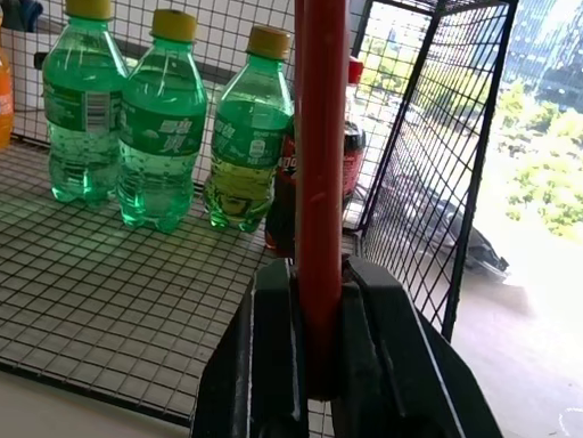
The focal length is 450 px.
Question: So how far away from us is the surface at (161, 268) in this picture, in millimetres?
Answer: 312 mm, roughly.

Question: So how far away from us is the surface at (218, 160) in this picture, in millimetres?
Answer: 350 mm, roughly.

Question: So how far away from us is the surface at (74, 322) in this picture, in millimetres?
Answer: 242 mm, roughly.

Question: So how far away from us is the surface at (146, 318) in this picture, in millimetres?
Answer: 260 mm, roughly.

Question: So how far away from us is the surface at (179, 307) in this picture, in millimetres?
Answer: 279 mm, roughly.

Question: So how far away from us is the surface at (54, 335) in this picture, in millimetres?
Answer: 231 mm, roughly.

